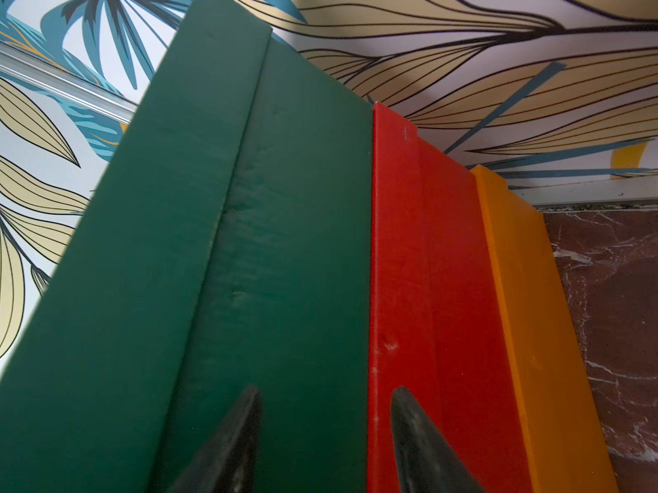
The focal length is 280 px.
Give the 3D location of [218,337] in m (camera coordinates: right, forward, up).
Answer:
(-0.037, 0.093, -0.029)

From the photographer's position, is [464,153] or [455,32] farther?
[464,153]

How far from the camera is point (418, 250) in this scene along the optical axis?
0.549 ft

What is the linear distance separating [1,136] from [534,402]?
767 mm

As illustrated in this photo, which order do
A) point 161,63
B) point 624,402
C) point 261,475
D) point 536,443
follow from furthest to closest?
point 624,402 → point 536,443 → point 161,63 → point 261,475

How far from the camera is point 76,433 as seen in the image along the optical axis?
0.224 ft

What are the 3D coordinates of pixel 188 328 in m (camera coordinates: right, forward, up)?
(-0.045, 0.088, -0.025)

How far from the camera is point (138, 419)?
7.5 cm

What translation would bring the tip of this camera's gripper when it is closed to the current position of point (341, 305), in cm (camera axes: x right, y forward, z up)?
(0.7, 3.2, 2.4)

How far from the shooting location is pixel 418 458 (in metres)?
0.07

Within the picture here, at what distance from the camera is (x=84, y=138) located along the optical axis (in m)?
0.49

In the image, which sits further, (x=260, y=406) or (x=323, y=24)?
(x=323, y=24)

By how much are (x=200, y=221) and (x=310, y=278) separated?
1.95 inches

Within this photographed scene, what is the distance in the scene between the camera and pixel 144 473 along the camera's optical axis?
0.07m

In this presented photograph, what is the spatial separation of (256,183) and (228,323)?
0.06 m

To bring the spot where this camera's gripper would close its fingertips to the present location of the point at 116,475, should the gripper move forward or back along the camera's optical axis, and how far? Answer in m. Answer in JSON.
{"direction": "back", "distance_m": 0.026}

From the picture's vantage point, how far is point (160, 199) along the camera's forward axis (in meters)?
0.10

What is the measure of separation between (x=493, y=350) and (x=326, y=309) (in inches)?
5.06

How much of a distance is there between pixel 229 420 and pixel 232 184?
80 millimetres

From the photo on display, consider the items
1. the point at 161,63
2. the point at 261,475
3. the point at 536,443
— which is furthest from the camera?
the point at 536,443

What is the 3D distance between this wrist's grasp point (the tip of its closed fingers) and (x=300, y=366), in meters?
0.02

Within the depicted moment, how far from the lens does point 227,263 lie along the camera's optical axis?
103 millimetres

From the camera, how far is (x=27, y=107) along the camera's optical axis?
0.45 m

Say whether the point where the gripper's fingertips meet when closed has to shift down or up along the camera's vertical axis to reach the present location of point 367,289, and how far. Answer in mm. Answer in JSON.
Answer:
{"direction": "up", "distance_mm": 30}

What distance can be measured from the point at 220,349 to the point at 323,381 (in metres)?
0.04

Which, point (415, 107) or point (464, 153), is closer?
point (415, 107)

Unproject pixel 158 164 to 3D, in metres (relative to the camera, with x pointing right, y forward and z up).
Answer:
(-0.063, 0.101, 0.028)
